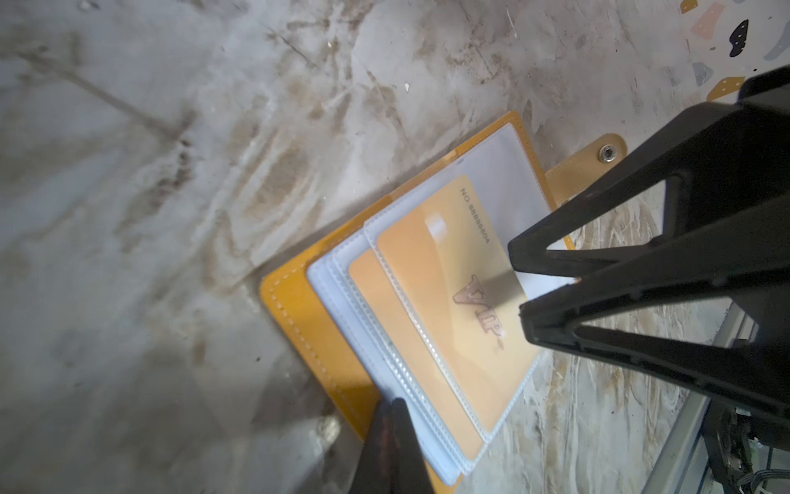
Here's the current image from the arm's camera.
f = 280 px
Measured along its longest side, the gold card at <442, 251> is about 86 mm.
